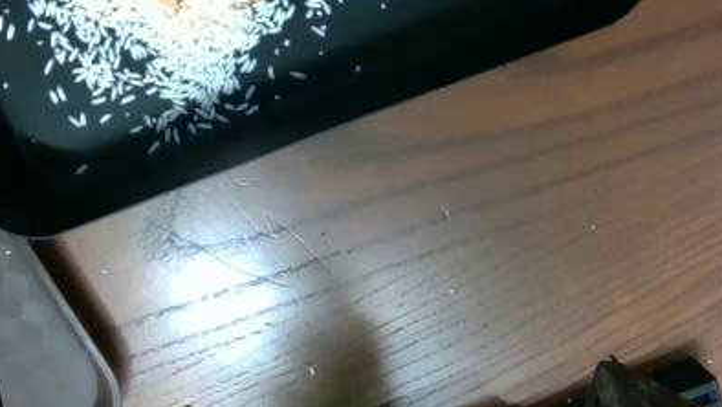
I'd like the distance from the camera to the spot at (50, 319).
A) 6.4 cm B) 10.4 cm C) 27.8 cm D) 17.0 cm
C)
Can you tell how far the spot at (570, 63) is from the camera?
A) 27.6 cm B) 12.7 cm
A)
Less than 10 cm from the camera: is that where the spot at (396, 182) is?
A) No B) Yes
A)
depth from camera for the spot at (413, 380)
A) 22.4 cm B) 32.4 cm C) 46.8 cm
B)
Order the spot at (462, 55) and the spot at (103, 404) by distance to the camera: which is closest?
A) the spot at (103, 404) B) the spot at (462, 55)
B)
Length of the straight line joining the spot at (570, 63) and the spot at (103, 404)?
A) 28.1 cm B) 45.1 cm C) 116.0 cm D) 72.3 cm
A)
